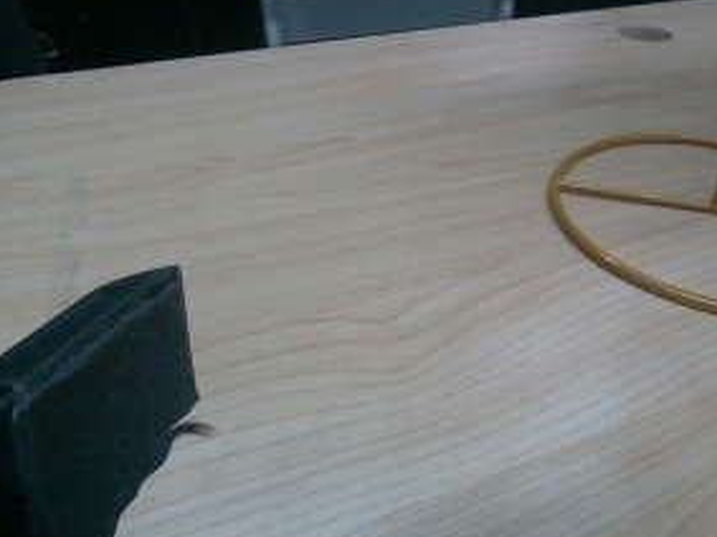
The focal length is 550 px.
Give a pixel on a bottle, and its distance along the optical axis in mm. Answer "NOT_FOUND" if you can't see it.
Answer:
NOT_FOUND
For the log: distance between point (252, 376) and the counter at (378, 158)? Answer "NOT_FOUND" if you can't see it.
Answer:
167 millimetres
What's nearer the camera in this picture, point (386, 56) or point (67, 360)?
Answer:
point (67, 360)
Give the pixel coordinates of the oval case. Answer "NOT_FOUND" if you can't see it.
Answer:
NOT_FOUND
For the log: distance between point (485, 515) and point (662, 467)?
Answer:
57 millimetres
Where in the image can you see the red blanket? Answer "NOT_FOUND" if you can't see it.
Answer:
NOT_FOUND
